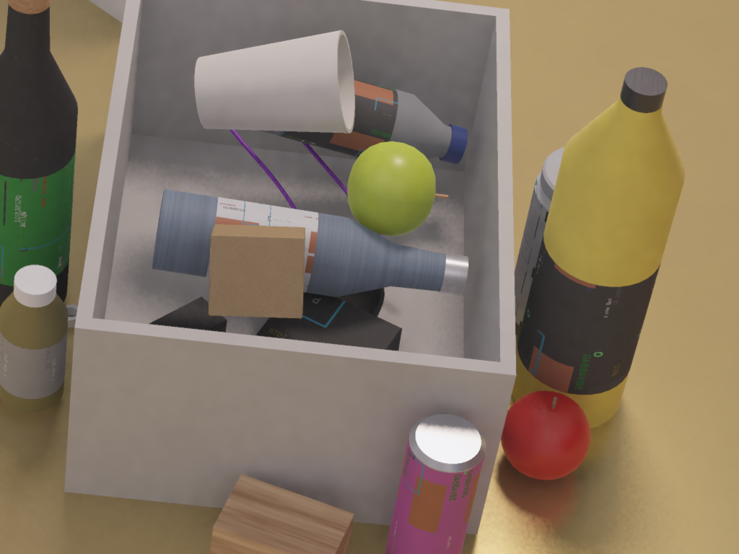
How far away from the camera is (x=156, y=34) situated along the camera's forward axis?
79.13 inches

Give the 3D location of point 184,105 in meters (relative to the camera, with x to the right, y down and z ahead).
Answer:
(-0.152, -0.140, 2.061)

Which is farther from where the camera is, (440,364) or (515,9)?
(515,9)

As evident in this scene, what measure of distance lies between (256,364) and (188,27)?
1.304 feet

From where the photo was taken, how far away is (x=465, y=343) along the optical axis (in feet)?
6.380

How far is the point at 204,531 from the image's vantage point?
1798 mm

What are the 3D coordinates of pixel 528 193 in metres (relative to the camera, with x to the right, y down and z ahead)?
(0.133, -0.069, 2.098)

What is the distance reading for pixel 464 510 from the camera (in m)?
1.732

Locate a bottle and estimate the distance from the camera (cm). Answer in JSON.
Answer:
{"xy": [601, 252], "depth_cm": 178.2}

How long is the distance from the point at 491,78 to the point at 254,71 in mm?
202

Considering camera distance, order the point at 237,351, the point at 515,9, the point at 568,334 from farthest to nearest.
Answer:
the point at 515,9, the point at 568,334, the point at 237,351

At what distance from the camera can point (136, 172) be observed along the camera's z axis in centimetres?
205.2

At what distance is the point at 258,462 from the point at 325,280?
153 mm

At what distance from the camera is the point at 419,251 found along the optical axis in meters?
1.871

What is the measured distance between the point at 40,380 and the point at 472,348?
0.324 meters

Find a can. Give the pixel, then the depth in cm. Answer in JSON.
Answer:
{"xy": [436, 486], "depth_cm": 170.4}

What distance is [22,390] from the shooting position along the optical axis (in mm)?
1840

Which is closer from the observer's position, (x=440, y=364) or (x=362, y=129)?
(x=440, y=364)

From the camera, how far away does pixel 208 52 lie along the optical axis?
202.1 centimetres
